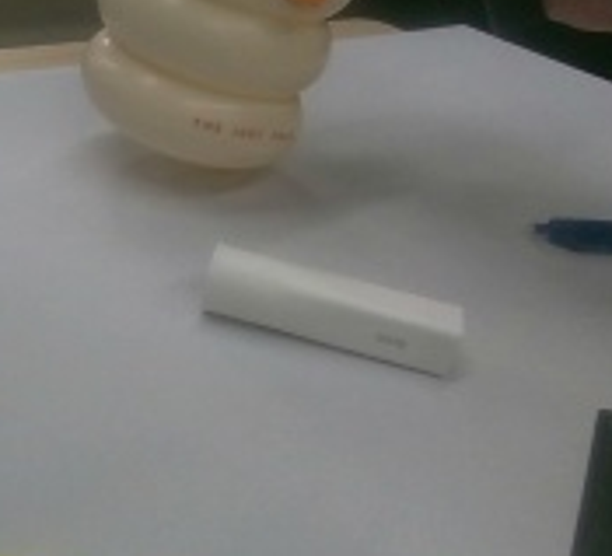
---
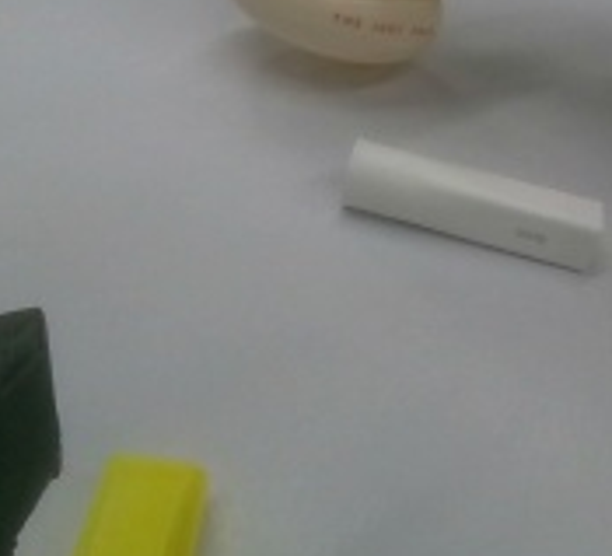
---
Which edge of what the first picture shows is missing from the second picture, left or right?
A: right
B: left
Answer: A: right
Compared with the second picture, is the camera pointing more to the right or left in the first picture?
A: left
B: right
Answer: B: right
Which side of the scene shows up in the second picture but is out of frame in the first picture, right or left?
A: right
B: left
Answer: B: left
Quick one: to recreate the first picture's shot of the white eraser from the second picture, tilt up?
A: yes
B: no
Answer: A: yes
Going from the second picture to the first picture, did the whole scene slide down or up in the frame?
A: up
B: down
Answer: B: down
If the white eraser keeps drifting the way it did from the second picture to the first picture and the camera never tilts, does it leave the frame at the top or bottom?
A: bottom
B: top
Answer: A: bottom
